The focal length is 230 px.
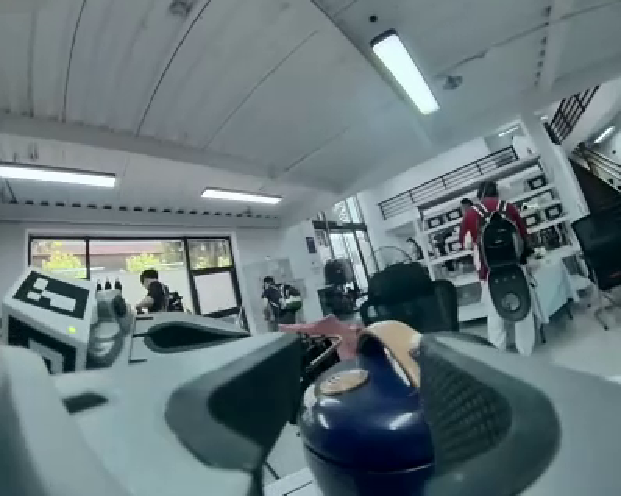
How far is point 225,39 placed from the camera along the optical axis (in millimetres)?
1282

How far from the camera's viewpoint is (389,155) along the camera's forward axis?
3.463 metres

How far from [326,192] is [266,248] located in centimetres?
176.2

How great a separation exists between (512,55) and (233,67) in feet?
9.211

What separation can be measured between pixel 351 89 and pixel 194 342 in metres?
2.428

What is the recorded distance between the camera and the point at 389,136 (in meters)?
2.907

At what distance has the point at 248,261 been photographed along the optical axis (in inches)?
189.47

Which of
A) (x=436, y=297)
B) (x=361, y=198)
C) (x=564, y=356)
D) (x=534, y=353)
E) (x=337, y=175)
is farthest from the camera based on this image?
(x=361, y=198)

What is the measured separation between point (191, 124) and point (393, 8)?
2.010 meters

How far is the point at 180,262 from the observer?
13.749 ft

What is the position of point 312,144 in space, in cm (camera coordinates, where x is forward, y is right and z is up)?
(282.4, -0.4, 130.1)

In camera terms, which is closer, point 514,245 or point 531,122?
point 514,245

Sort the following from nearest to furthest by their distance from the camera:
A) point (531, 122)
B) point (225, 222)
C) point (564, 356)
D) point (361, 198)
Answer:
point (564, 356) → point (531, 122) → point (225, 222) → point (361, 198)

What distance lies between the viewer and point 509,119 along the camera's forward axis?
7.432 feet

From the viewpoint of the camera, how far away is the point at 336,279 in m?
5.127

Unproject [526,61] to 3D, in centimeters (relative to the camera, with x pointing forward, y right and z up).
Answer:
(147.7, 236.3, 213.3)

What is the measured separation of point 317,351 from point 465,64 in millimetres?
2882

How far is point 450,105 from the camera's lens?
7.635 feet

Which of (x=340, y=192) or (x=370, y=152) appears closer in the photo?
(x=370, y=152)

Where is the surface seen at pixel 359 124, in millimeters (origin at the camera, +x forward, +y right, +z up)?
(2539, 543, 1482)

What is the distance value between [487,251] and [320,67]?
204.9 cm

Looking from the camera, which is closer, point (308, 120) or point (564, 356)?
point (564, 356)

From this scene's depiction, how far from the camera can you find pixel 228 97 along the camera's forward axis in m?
1.829
